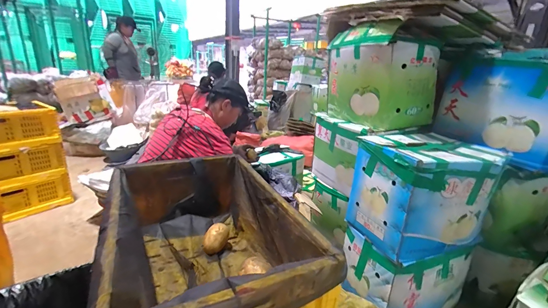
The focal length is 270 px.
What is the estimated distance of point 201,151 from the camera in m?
1.181

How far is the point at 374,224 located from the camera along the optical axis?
3.212ft

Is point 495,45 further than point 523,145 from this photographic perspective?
Yes

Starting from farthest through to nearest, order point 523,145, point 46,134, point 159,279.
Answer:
point 46,134, point 523,145, point 159,279

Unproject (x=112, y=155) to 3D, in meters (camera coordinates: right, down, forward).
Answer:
(-1.384, 0.012, 2.358)

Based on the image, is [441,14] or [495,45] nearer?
[441,14]

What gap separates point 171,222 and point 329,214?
0.898 m

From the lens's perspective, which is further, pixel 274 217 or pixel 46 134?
pixel 46 134

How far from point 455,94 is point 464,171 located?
1.772 feet

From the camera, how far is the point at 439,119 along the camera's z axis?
4.176ft

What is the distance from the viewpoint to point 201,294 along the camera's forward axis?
0.409 m

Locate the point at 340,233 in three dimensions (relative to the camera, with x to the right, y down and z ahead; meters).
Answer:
(0.350, 0.421, 1.453)

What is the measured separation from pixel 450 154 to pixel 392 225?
30.3cm

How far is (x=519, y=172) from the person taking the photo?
101.2 centimetres

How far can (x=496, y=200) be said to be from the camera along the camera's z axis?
1081 millimetres

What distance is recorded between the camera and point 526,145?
98.8 cm

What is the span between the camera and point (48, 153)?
160.3cm

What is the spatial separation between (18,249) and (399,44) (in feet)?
6.598

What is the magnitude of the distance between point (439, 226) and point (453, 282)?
31.6 centimetres

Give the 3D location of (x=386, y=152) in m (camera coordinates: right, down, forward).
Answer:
(0.378, -0.005, 0.922)

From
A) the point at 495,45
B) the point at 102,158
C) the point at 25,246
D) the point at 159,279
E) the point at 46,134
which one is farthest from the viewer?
the point at 102,158

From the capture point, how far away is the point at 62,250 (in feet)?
4.757

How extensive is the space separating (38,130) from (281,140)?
1.769 metres
